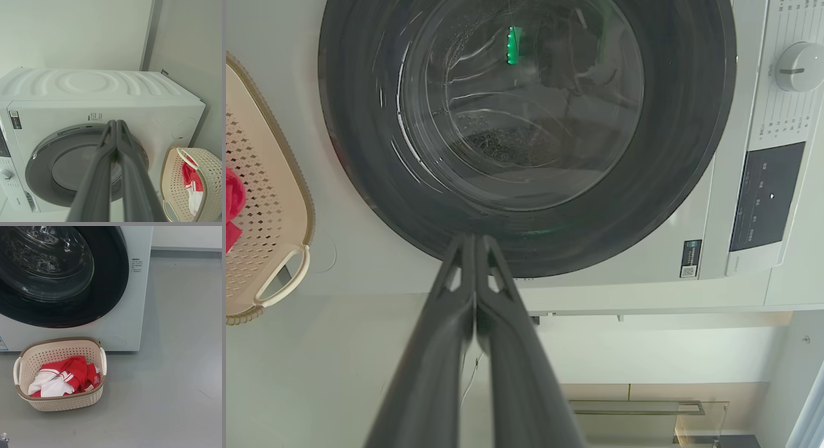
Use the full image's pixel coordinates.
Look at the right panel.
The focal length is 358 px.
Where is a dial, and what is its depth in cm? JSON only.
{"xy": [799, 67], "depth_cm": 40.7}
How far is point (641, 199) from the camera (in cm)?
45.0
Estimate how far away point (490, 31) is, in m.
0.439
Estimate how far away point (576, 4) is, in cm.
40.5
